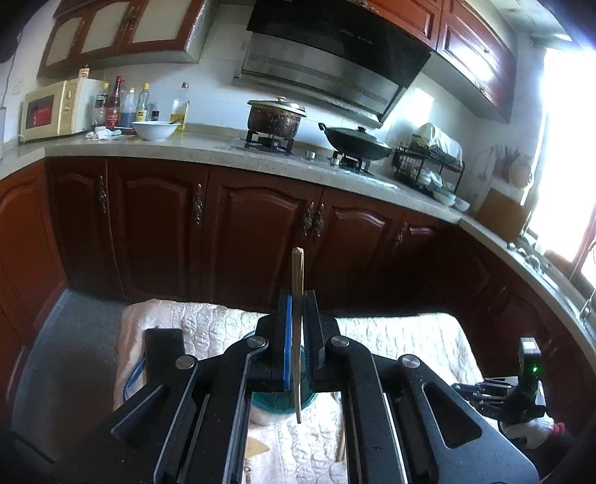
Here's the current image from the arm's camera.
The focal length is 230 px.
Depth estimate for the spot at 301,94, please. The camera is 1.058 m from the spot at 301,94.
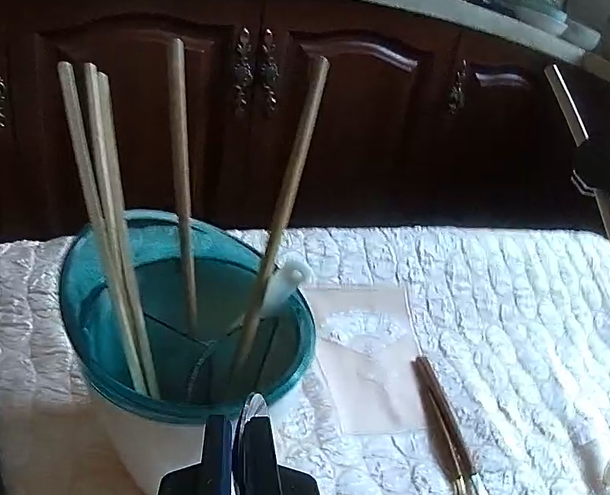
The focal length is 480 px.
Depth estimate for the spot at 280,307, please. The camera is 0.251 m from the spot at 280,307.
